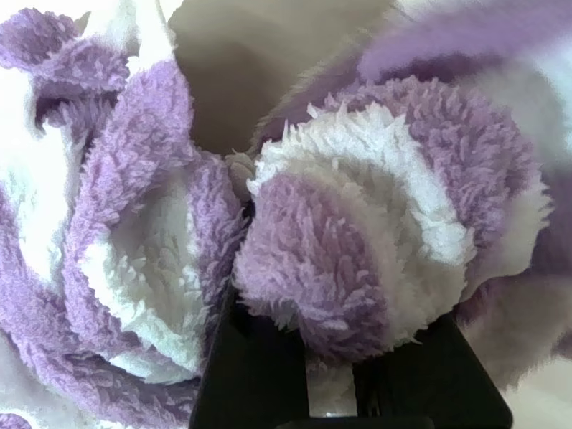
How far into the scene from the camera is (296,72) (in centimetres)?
12.4

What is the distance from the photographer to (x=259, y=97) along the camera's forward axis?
0.13 metres

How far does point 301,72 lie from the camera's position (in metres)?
0.12

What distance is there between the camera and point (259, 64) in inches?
5.00

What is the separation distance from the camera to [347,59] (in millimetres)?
117

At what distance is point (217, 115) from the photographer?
135mm
